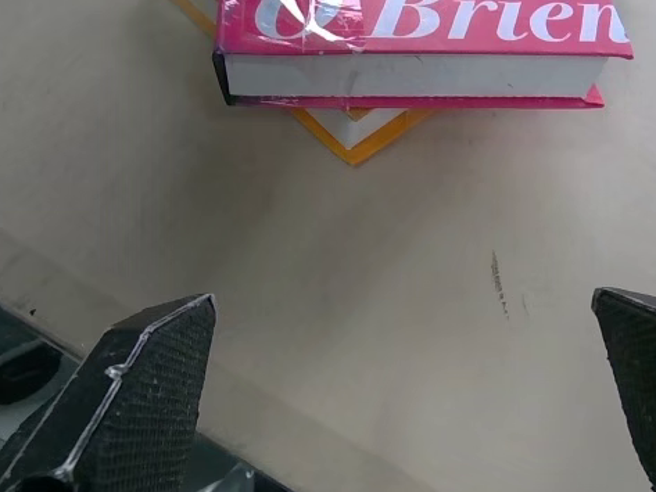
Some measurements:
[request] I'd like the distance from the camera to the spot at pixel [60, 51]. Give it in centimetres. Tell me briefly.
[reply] About 25.5 cm from the camera.
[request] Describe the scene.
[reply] Two black, textured gripper fingers reach in over a plain, pale surface. At the top, a thick pink book with white lettering lies on another book with an orange-yellow edge. There is a small dark mark on the surface to the right.
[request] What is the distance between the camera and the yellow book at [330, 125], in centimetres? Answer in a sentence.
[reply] Its depth is about 23.0 cm.
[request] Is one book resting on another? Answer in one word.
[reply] Yes
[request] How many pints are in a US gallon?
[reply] 8 pints
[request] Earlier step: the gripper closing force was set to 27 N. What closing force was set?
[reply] 27 N
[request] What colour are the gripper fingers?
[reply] Black
